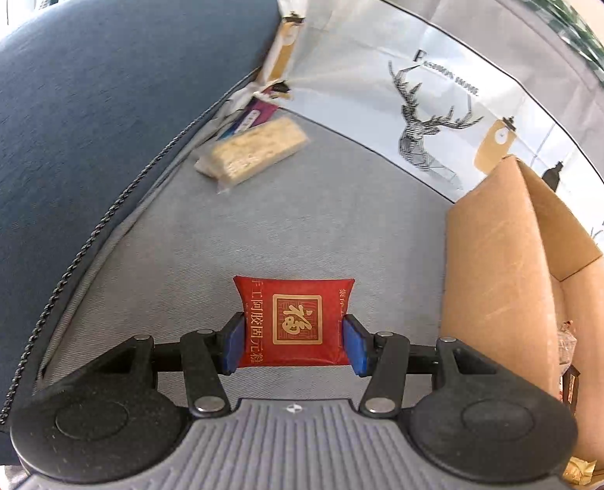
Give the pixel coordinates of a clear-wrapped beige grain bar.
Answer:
(252, 152)

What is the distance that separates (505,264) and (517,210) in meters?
0.06

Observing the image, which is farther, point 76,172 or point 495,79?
point 495,79

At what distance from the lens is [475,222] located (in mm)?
291

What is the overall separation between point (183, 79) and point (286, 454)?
0.25 m

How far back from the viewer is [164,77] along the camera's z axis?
168 millimetres

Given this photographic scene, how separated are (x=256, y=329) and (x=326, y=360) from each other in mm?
39

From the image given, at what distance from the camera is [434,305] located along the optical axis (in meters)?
0.28

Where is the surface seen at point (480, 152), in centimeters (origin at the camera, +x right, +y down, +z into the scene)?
(33.2, -17.2, 44.5)

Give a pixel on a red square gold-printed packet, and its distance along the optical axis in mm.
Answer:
(295, 321), 145 mm

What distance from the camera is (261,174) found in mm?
295

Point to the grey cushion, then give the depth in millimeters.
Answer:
(304,208), 289 millimeters

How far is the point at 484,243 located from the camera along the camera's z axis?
25.8cm

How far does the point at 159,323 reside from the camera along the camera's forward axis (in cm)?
18.7

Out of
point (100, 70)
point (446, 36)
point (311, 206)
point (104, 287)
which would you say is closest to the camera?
point (100, 70)

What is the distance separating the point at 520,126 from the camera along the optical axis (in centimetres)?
40.3

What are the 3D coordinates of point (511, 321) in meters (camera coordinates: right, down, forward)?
(0.165, 0.059, 0.179)

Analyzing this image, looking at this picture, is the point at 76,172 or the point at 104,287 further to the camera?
the point at 104,287

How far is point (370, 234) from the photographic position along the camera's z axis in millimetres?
300

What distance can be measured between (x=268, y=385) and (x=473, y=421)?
16.7 centimetres
